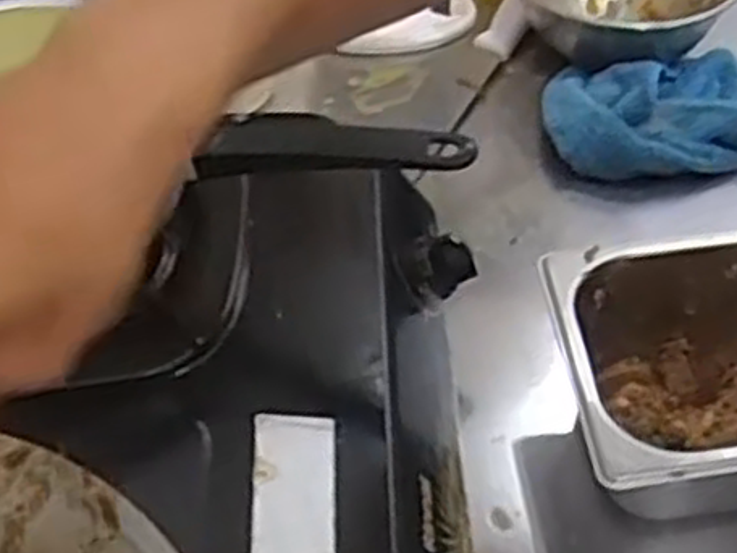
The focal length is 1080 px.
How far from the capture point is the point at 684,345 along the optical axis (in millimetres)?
675

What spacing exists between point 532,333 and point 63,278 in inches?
20.50

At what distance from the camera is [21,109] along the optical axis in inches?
12.47

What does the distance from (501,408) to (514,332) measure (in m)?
0.057

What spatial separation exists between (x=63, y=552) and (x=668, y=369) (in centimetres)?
40.4

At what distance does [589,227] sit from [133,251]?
0.539 m

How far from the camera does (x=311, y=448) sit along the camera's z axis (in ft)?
1.779

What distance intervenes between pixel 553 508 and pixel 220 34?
468 mm

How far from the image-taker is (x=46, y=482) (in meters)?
0.413

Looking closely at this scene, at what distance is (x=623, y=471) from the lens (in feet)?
1.767

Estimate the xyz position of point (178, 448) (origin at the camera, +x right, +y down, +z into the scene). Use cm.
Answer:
(-11.5, 10.5, 67.1)

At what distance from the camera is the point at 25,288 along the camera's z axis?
31.1 centimetres

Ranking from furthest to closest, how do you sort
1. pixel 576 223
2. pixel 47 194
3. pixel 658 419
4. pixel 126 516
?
1. pixel 576 223
2. pixel 658 419
3. pixel 126 516
4. pixel 47 194

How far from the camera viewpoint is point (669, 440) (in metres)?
0.592

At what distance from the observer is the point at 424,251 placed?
66.6 centimetres

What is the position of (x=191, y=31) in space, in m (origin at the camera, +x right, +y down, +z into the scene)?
(-0.052, -0.072, 0.322)

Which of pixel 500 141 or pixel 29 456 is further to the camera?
pixel 500 141

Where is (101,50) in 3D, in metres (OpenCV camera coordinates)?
(-0.076, -0.065, 0.318)

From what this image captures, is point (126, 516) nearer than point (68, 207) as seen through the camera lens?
No

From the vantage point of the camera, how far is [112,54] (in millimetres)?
317

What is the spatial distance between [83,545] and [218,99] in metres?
0.183

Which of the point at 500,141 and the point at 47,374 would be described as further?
the point at 500,141

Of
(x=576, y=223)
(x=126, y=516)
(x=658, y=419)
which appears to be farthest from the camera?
(x=576, y=223)
